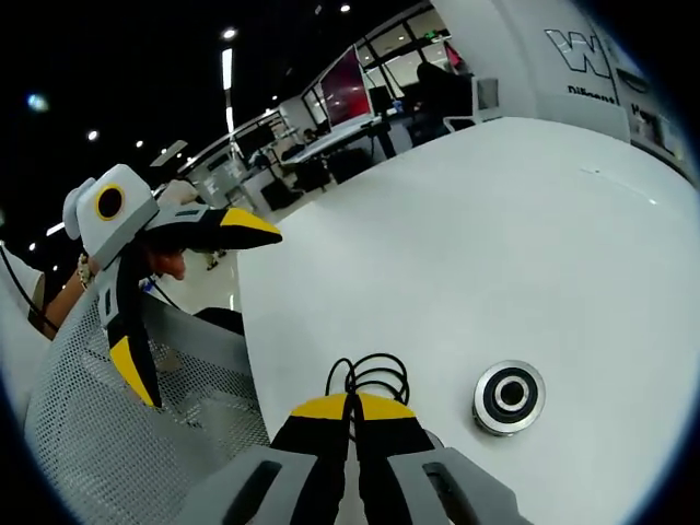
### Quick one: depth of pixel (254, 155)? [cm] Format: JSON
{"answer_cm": 284.7}

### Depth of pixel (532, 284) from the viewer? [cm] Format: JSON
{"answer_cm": 14.5}

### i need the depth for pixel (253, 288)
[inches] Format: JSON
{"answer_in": 12.3}

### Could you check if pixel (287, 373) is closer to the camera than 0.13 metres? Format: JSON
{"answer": false}

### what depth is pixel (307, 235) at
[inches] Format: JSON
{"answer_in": 14.4}

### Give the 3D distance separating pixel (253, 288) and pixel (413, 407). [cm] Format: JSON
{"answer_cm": 26.9}

